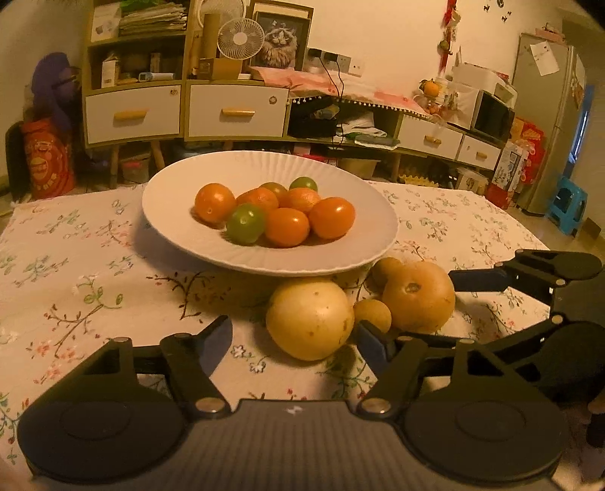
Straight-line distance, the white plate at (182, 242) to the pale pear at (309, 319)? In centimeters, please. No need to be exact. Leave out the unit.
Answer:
8
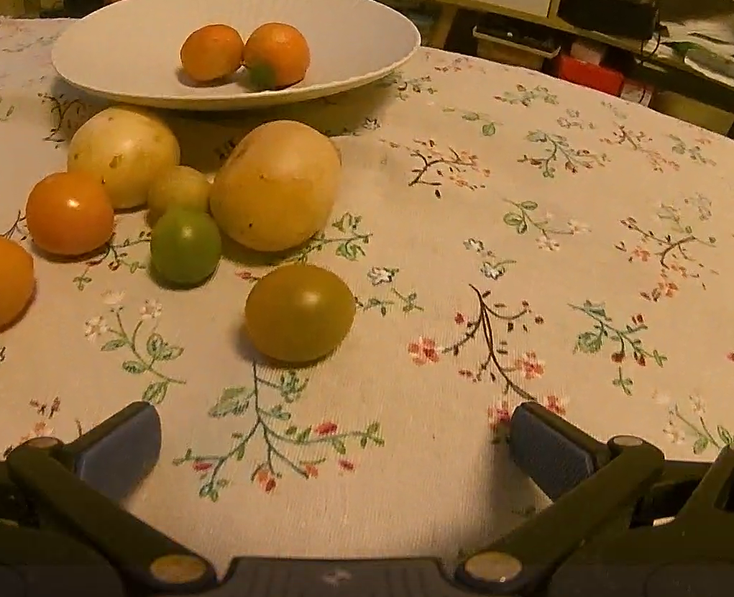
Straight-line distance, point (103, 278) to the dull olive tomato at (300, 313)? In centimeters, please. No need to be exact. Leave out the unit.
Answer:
9
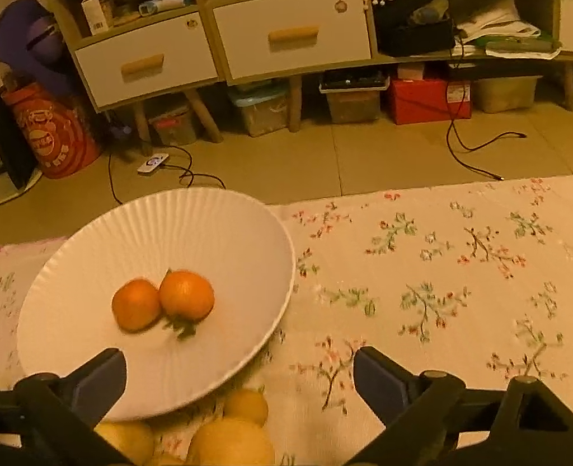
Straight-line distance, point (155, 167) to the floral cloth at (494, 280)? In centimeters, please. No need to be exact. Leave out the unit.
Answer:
103
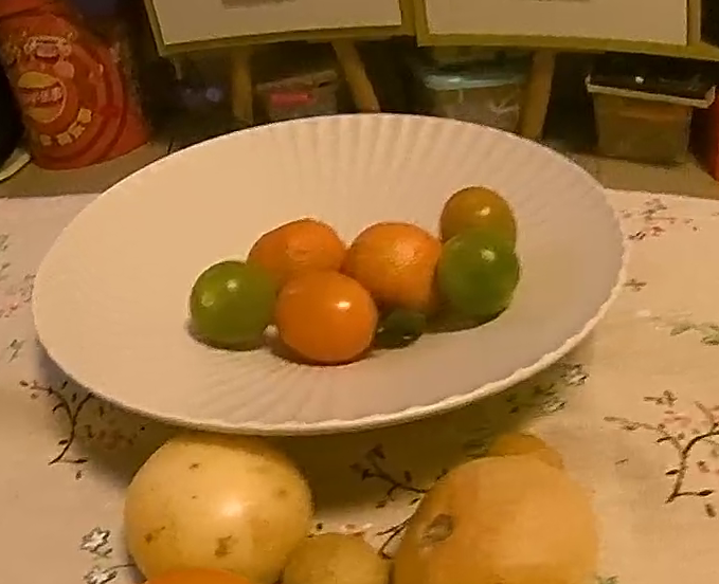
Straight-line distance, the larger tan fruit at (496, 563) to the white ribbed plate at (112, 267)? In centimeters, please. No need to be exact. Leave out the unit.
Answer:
20
